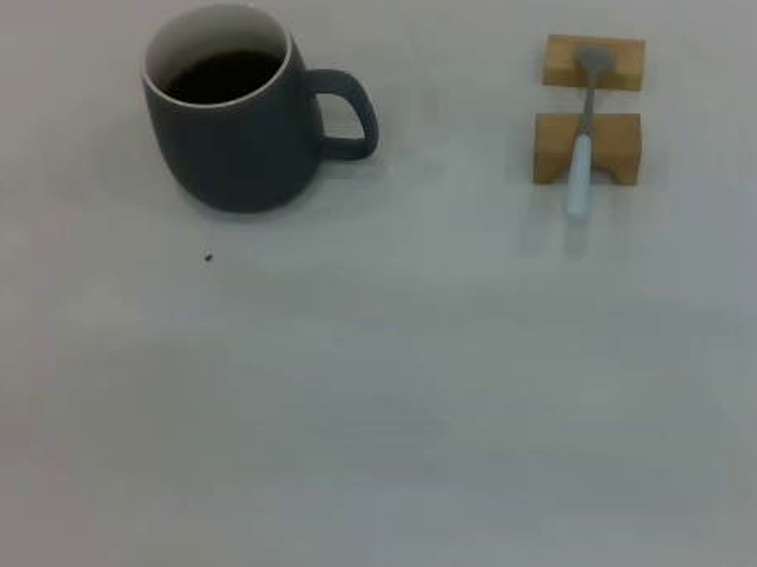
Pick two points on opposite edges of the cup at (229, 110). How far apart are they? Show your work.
Actual span ≈ 9.1 cm
Edges: (162, 149), (306, 67)
Apparent span = √((306 - 162)² + (149 - 67)²) = 166 px
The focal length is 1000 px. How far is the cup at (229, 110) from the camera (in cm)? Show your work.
Depth = focal length × actual span / apparent span = 1000 × 9.1 / 166 = 54.8 cm
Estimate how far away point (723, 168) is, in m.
0.59
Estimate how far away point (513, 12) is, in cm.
65.7
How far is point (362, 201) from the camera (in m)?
0.58
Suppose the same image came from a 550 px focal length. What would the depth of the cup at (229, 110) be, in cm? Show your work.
Depth = focal length × actual span / apparent span = 550 × 9.1 / 166 = 30.2 cm
